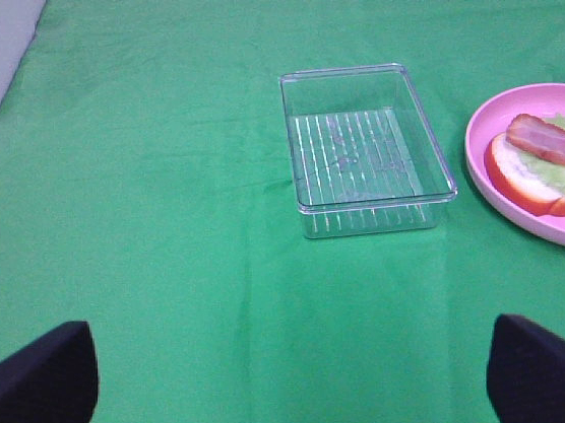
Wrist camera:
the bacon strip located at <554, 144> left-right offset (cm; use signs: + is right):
24.9
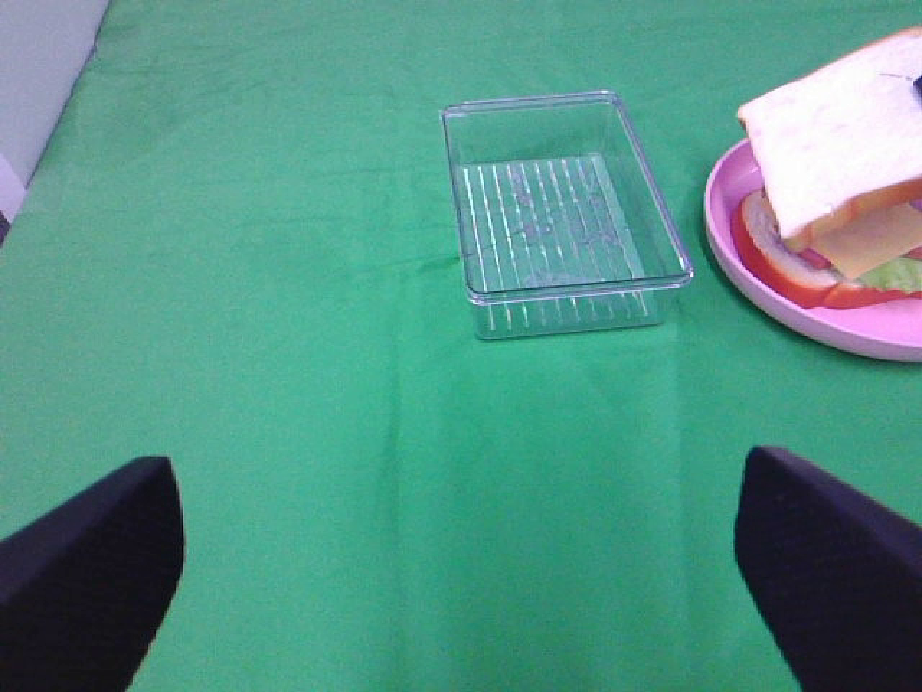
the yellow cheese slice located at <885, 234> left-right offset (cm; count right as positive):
27.8
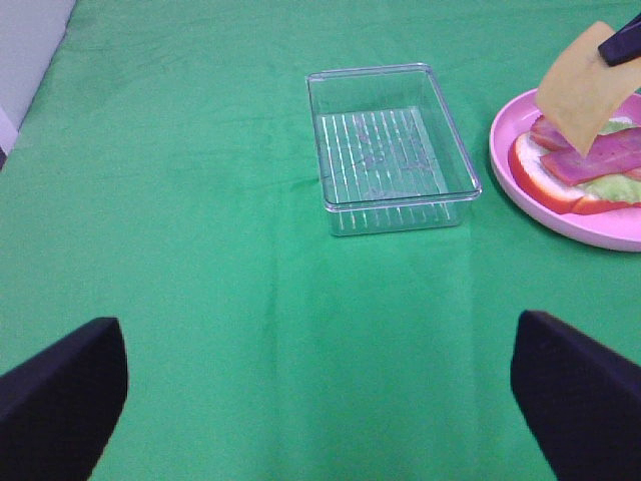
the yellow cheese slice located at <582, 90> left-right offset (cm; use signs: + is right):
21.0
